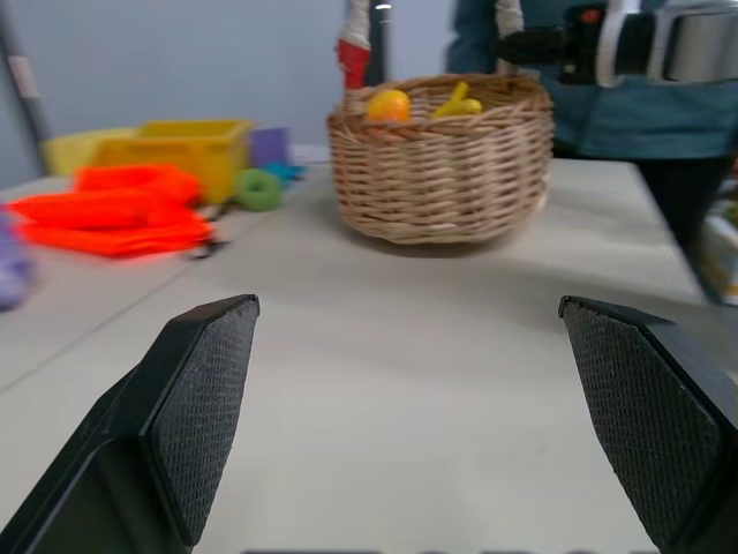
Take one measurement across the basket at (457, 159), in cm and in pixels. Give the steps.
True size ≈ 18.5 cm
Opposite edges: (332, 158), (549, 160)
Apparent size = √((549 - 332)² + (160 - 158)²) = 217 px
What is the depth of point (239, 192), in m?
0.49
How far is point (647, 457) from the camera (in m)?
0.07
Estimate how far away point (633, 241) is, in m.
0.41
